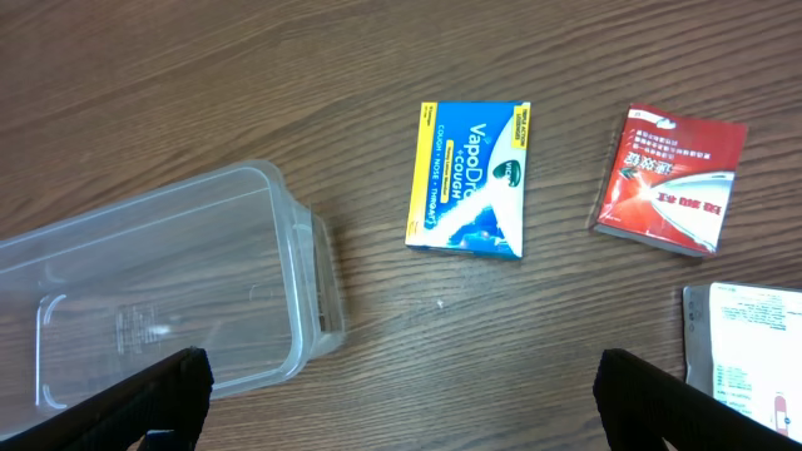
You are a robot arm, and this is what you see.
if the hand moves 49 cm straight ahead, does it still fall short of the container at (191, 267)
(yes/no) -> no
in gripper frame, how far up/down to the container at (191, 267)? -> 11.2 cm down
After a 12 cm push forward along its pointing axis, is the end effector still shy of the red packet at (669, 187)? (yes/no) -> yes
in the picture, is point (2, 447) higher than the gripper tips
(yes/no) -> no
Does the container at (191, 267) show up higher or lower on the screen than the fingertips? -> higher
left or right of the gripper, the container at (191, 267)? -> left
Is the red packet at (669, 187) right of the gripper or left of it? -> right
